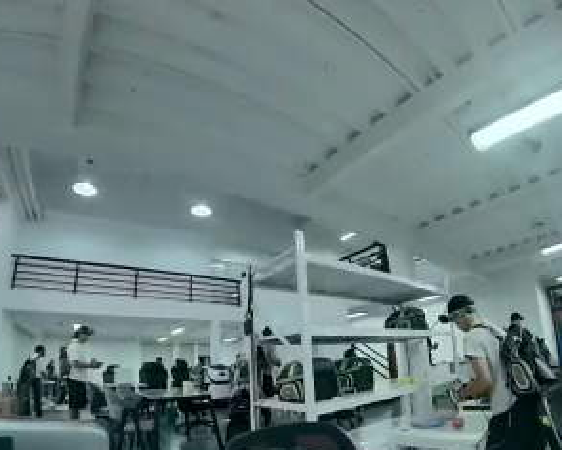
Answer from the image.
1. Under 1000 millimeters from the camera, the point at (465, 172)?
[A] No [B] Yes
[A]
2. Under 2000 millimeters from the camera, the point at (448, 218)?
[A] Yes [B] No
[B]
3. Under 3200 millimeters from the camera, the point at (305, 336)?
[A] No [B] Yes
[B]
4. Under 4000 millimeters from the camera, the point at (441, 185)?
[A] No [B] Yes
[B]
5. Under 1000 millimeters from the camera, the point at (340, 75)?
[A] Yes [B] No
[B]
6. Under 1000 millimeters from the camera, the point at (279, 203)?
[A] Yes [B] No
[B]
